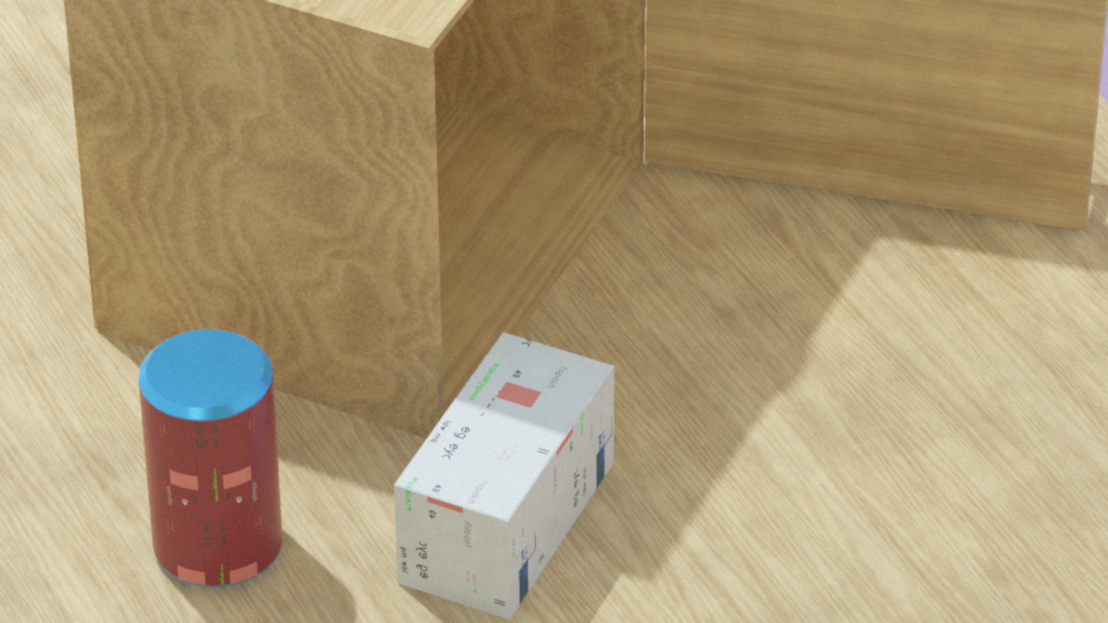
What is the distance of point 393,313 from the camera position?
91.05 inches

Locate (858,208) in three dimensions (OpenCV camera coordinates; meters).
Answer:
(0.168, -0.057, 2.500)

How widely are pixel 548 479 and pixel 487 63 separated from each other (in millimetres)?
357

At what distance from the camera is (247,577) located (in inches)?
89.52

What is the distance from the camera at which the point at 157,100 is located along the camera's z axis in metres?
2.294

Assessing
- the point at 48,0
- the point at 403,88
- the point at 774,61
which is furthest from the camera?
the point at 48,0

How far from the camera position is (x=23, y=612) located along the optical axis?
226.5 centimetres

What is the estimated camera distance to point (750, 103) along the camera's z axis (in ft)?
8.138

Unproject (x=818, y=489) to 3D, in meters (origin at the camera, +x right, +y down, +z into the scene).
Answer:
(0.136, 0.092, 2.330)

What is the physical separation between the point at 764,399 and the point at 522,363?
0.153m

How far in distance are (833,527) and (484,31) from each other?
0.383 metres

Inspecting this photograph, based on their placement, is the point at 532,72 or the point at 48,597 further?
the point at 532,72

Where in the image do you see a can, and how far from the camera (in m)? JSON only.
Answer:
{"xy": [211, 457], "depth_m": 2.214}

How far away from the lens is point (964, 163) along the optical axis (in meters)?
2.471

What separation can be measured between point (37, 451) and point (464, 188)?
30.2 cm

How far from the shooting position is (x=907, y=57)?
95.79 inches

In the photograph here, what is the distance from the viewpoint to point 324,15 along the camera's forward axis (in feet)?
7.239
